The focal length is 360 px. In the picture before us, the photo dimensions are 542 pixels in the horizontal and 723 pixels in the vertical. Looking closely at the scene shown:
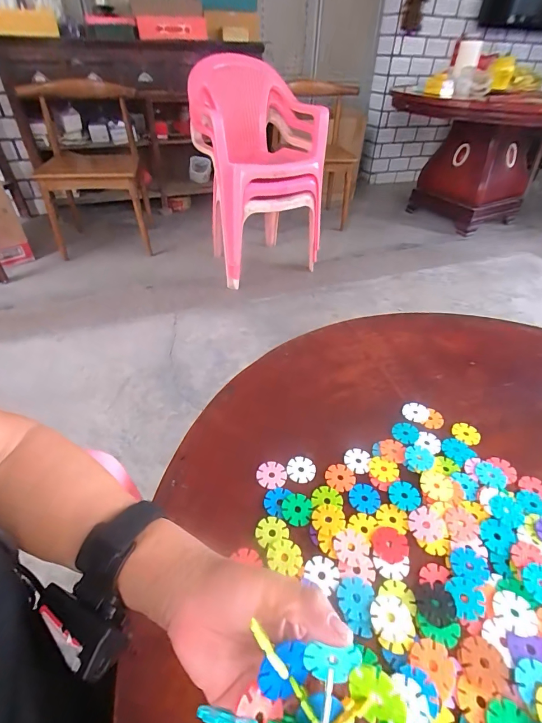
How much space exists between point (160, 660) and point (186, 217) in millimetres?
2143

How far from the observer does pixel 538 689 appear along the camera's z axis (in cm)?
25.6

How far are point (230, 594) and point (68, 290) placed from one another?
1.706 metres

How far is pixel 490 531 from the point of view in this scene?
34.5 centimetres

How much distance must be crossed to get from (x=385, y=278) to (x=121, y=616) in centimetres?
171.1

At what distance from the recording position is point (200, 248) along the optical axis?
1.865 m

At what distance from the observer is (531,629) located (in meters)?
0.286

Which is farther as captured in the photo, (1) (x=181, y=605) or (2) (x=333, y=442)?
(2) (x=333, y=442)

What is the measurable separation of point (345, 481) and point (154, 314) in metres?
1.312

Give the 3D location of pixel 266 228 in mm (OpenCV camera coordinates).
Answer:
(-26, -730, 1987)

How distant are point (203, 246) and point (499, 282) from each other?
1439mm

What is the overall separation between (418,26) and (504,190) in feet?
3.629

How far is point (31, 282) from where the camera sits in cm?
159.8

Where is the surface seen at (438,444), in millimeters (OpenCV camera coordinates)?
(199, 98, 427)

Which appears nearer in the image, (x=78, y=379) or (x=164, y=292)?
(x=78, y=379)

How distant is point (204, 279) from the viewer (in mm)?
1741

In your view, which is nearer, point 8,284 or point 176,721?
point 176,721

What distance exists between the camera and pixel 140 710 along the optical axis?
9.84 inches

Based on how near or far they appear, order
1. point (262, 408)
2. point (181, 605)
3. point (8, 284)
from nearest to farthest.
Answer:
1. point (181, 605)
2. point (262, 408)
3. point (8, 284)

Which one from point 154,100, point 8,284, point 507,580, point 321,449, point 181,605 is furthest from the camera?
point 154,100

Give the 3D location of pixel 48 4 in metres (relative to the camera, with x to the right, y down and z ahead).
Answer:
(-1.033, -1.653, 1.671)

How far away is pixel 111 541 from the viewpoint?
246 mm

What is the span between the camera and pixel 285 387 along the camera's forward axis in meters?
0.496
